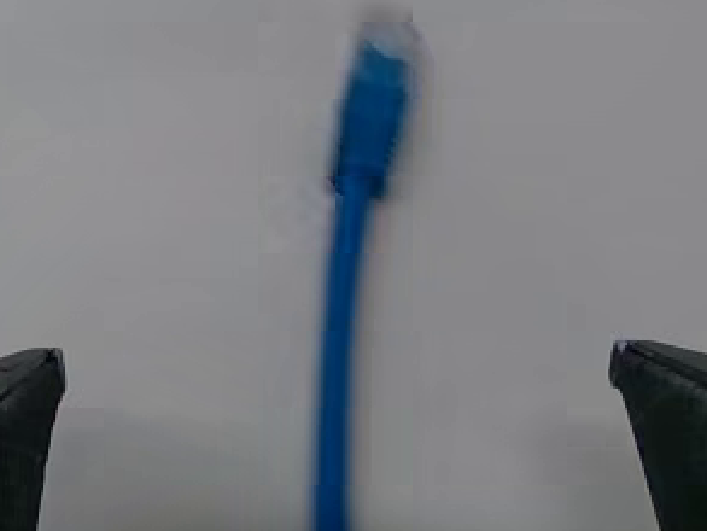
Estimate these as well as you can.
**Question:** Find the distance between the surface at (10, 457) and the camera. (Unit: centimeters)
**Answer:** 8.0 cm, roughly.

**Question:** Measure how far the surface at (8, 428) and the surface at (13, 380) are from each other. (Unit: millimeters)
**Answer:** It's about 6 mm.

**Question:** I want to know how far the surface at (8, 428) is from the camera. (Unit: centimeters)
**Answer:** Estimated at 8.0 cm.

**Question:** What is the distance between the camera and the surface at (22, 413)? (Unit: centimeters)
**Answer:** About 8.4 cm.

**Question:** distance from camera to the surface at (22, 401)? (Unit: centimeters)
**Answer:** It's roughly 8.4 cm from the lens.

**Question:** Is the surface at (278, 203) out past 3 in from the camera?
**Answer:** Yep.

